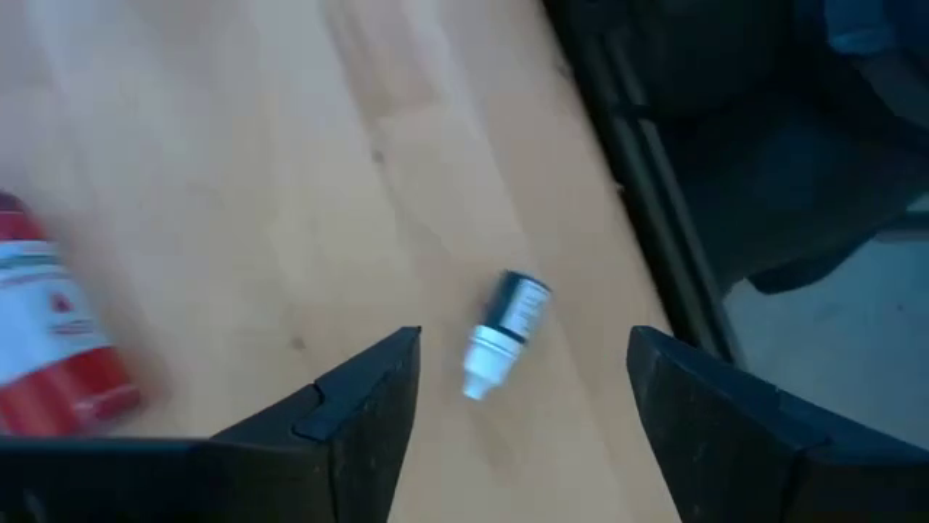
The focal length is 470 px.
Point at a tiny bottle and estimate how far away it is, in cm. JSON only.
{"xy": [501, 334], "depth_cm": 16.7}
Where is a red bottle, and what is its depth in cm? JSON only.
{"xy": [68, 390], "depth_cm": 12.3}
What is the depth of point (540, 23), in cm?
20.7
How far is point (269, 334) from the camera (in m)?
0.165
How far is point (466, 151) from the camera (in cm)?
19.1
